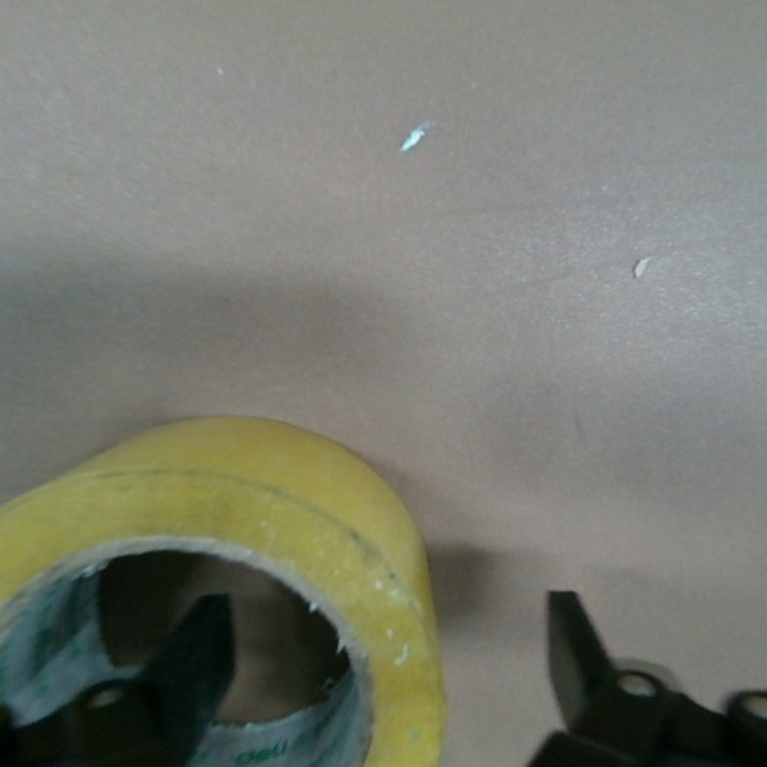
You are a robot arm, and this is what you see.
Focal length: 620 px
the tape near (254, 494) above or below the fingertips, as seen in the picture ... above
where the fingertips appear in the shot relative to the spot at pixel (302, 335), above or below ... below
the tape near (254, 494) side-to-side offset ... left: 2.2 cm
